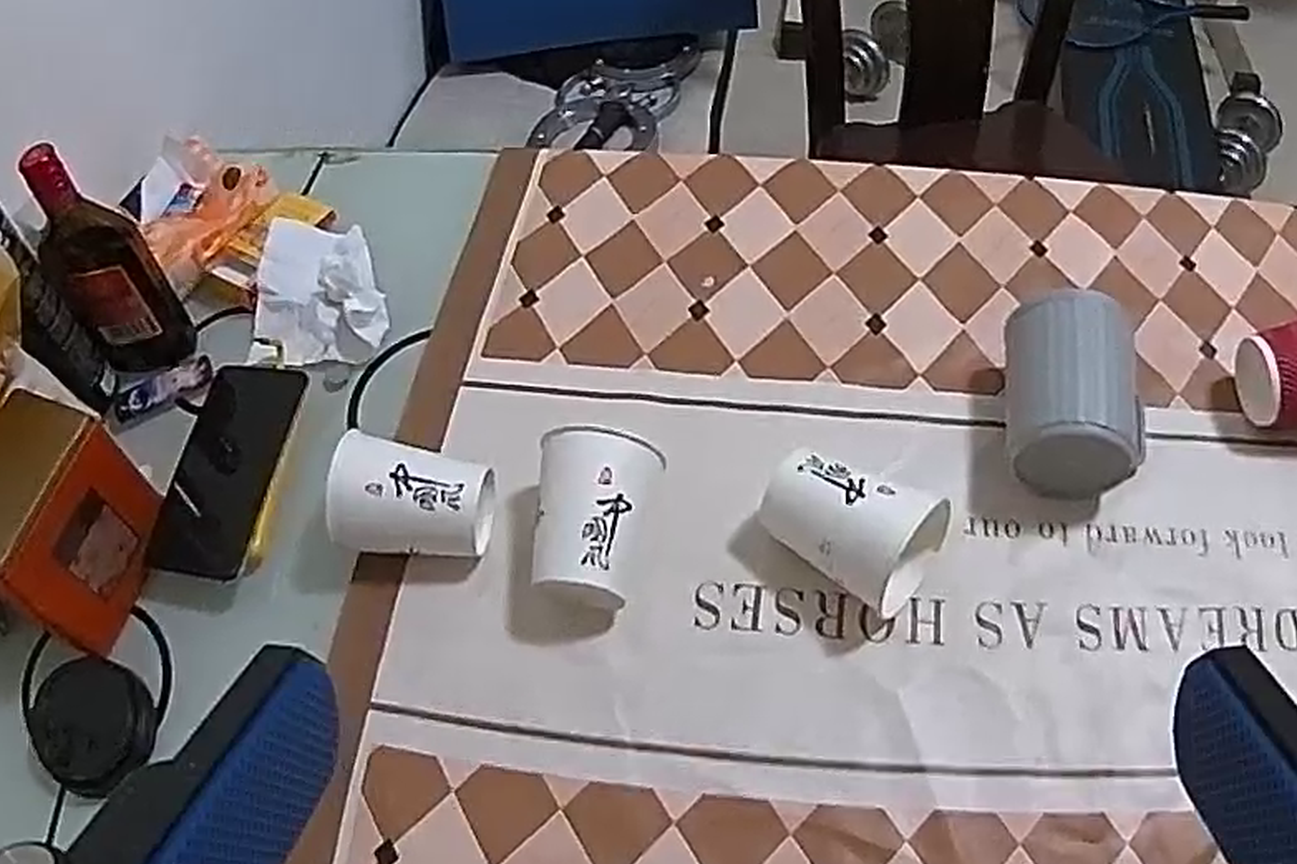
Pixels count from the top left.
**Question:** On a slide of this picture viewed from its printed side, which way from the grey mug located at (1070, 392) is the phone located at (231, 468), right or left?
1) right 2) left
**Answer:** 2

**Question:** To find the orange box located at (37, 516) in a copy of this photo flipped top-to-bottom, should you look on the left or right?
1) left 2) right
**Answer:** 1

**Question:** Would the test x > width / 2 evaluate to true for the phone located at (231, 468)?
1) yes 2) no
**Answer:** 2

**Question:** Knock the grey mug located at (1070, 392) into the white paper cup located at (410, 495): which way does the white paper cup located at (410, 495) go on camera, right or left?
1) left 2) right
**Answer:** 1

